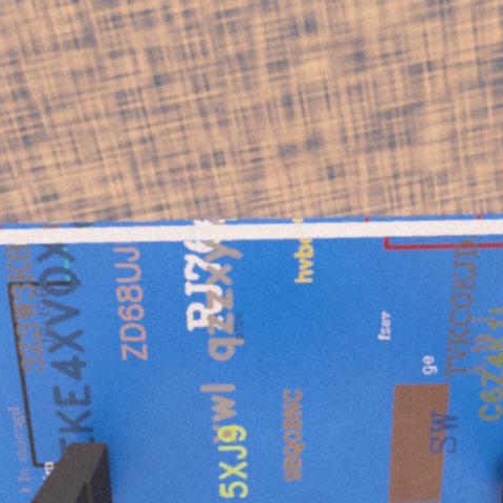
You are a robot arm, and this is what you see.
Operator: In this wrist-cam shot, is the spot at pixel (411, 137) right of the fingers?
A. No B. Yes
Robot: B. Yes
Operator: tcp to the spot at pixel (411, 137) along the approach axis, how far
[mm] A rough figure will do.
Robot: 30 millimetres.
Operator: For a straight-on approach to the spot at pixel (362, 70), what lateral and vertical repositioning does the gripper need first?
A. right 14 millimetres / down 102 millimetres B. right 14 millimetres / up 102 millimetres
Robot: B. right 14 millimetres / up 102 millimetres
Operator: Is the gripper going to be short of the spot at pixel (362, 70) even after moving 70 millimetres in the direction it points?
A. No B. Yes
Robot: A. No
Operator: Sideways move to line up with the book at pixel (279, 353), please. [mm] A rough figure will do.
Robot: Left 7 millimetres.
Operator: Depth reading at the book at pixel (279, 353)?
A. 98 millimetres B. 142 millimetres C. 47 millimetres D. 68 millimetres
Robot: B. 142 millimetres
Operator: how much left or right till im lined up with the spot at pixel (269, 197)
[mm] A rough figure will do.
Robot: Left 10 millimetres.
